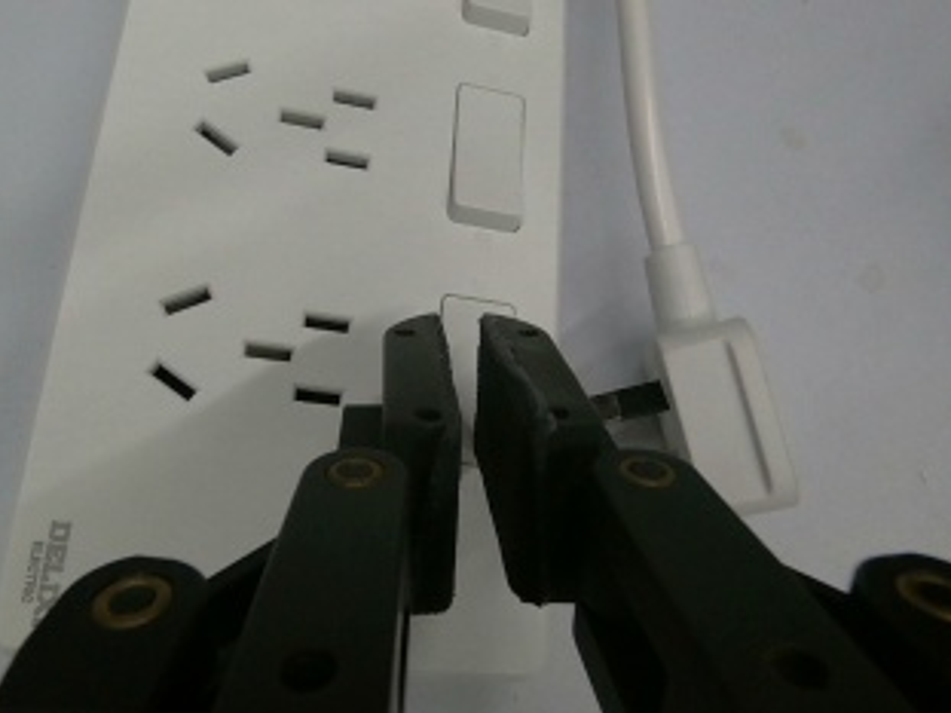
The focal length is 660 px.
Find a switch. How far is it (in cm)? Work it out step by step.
Pixel: (484, 200)
Edges: (454, 158), (522, 160)
Span in pixels = √((522 − 454)² + (160 − 158)²) = 68 px
Physical span ≈ 1.3 cm
Distance from the camera = focal length × physical span / span in pixels = 660 × 1.3 / 68 = 12.6 cm
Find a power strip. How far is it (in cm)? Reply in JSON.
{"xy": [322, 203], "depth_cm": 11.6}
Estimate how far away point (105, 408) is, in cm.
10.3
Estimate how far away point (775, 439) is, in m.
0.111
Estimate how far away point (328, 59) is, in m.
0.123
